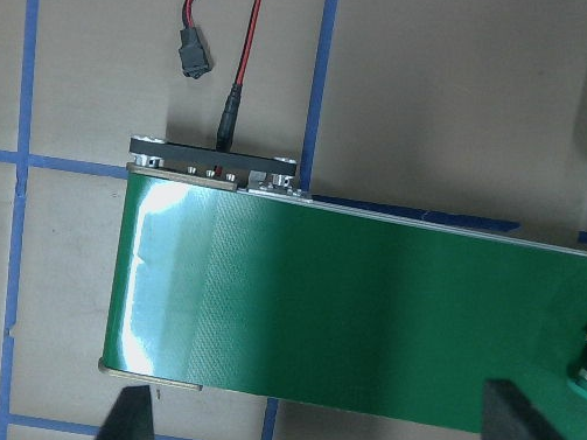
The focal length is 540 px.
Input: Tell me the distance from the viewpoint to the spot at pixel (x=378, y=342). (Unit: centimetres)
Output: approx. 40.9 centimetres
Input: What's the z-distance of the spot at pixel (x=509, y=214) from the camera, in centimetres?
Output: approx. 46.8 centimetres
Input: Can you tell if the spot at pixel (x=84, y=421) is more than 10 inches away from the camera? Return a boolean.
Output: true
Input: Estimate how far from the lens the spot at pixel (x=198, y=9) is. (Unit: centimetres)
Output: approx. 43.1 centimetres
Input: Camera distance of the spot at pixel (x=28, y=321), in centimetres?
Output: approx. 47.5 centimetres
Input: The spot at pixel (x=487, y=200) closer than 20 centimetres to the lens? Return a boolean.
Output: false
